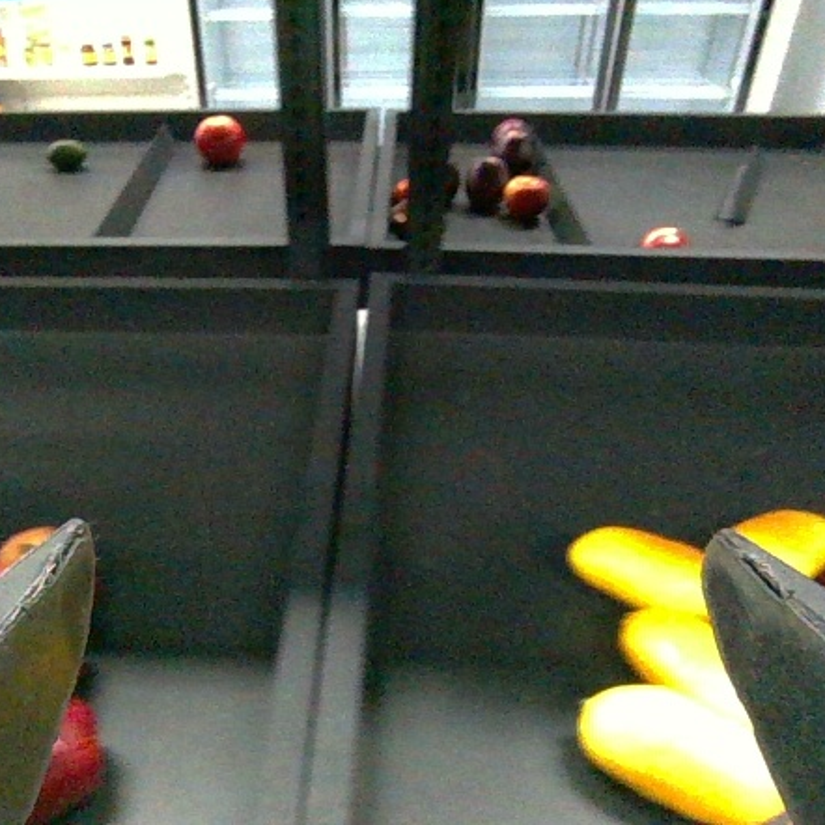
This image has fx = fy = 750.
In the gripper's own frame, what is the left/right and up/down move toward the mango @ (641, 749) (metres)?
right: 0.167 m, then down: 0.324 m
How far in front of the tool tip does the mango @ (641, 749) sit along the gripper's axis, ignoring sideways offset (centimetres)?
18.8 cm
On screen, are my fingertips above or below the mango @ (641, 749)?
above
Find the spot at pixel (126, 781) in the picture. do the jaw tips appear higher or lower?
higher
